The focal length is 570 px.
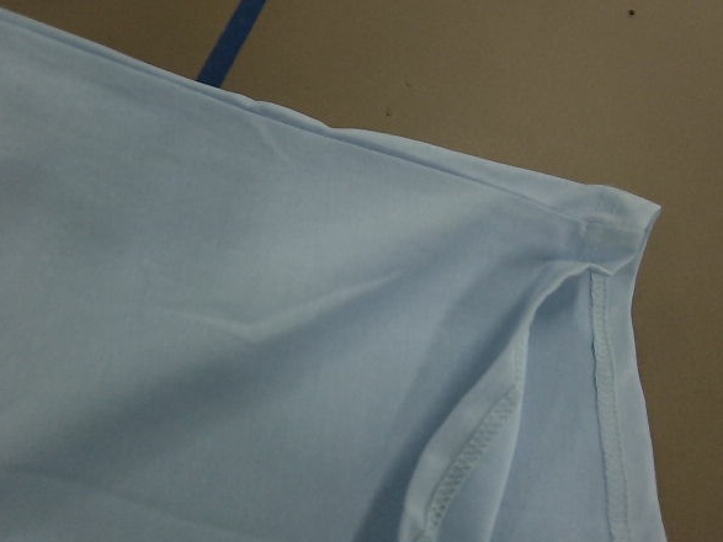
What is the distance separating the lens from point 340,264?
0.208 m

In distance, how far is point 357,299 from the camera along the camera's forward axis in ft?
0.669

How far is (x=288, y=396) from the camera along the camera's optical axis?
184 mm

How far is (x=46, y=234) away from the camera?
0.610 feet

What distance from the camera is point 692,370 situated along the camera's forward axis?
9.18 inches

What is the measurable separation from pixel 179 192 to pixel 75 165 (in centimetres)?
3.6

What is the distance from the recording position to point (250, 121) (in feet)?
0.741

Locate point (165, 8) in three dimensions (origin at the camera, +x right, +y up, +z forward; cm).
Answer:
(-8.3, 11.2, 24.0)

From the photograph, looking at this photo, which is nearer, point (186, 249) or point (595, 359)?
point (186, 249)

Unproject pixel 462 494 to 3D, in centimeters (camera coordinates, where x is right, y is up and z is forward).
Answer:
(3.2, -7.2, 18.3)

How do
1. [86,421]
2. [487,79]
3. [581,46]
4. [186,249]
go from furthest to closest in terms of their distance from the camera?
1. [581,46]
2. [487,79]
3. [186,249]
4. [86,421]

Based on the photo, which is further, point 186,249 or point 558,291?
point 558,291

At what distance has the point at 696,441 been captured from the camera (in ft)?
0.721

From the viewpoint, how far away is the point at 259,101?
0.762 ft

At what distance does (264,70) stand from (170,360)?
0.130m

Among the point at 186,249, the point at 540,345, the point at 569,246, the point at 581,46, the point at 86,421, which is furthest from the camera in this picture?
the point at 581,46

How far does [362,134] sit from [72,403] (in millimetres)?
147

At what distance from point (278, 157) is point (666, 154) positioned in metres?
0.193

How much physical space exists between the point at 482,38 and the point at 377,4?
0.179 ft

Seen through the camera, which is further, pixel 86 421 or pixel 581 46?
pixel 581 46

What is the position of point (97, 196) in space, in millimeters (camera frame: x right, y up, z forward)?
(-91, 26, 196)

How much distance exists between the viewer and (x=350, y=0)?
0.890ft
